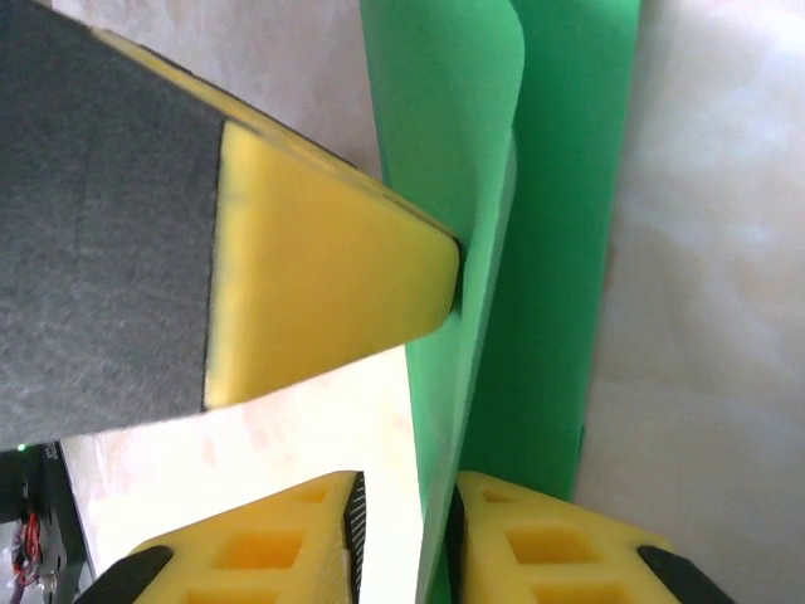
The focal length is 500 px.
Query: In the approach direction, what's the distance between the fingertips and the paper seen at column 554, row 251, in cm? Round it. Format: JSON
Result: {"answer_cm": 1}
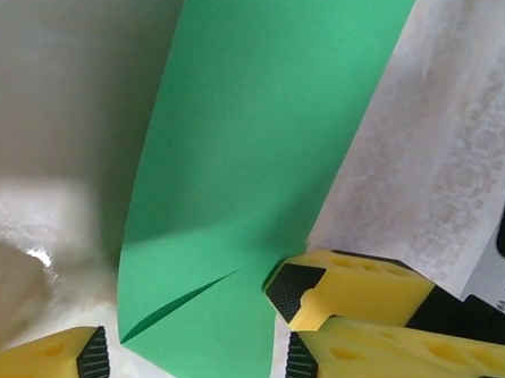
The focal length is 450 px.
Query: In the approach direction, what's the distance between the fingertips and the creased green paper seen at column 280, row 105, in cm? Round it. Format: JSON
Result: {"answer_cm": 5}
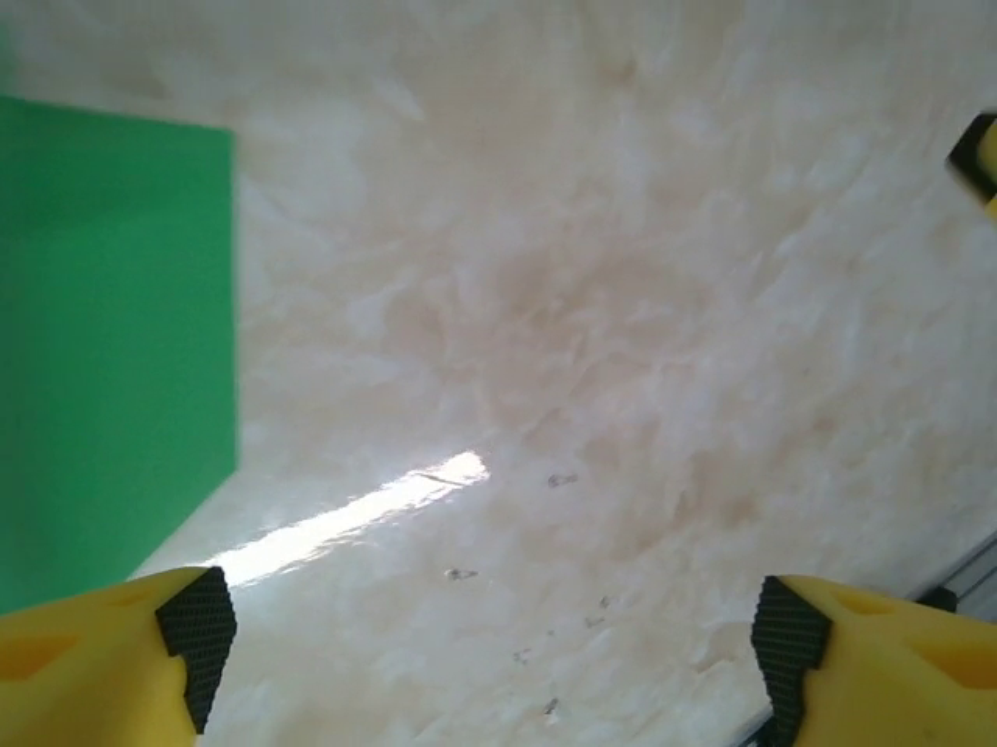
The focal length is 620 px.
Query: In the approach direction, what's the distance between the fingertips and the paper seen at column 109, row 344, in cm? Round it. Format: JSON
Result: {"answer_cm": 8}
